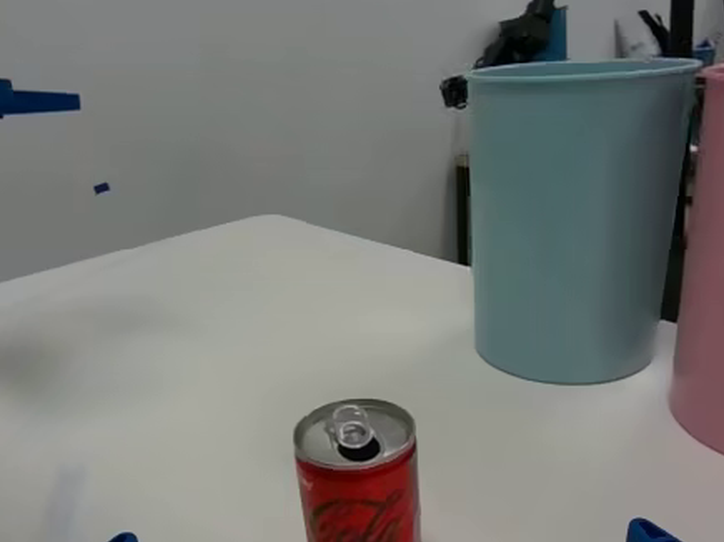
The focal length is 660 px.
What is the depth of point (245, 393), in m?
0.52
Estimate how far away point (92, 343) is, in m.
0.63
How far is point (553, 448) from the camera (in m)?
0.43
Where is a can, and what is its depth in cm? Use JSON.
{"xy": [362, 517], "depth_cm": 26.4}
